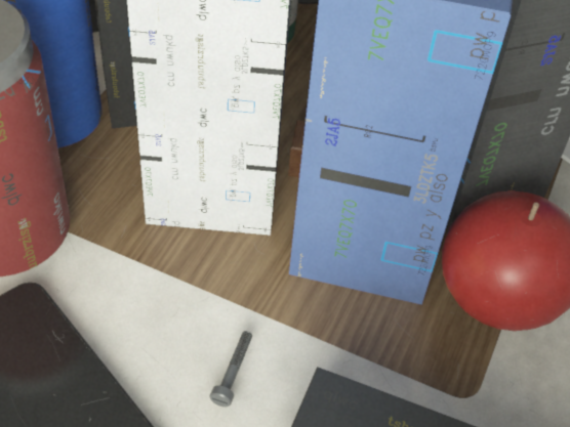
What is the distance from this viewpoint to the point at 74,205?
0.514m

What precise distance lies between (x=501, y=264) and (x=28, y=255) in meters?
0.242

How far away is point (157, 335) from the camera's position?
46.0 centimetres

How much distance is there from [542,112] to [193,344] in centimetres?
21.7

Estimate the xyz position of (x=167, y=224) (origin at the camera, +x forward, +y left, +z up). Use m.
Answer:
(0.507, 0.067, -0.006)

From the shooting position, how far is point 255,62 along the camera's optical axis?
41.4 centimetres

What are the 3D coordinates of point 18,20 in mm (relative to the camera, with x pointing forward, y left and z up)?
(402, 121, 88)

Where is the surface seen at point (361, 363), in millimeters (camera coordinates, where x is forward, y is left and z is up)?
(457, -39, -77)

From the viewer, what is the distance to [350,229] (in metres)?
0.451

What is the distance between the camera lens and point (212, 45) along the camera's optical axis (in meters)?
0.408

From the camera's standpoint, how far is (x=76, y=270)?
0.483 m

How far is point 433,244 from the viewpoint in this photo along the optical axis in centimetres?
44.4

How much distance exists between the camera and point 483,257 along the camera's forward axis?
1.429 ft

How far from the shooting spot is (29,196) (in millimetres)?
438
